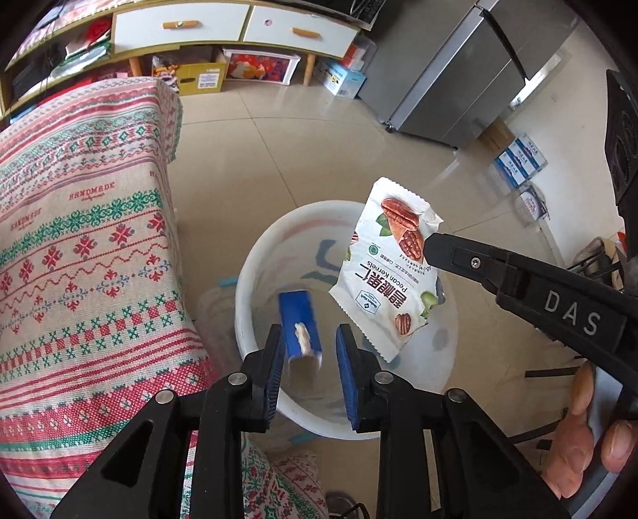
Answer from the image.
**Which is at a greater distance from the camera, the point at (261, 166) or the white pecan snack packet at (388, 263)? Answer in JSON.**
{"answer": "point at (261, 166)"}

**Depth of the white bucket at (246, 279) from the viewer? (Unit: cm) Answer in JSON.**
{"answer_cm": 15.9}

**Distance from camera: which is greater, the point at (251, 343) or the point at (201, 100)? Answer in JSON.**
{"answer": "point at (201, 100)"}

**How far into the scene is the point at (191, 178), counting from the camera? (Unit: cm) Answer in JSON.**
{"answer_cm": 51.7}

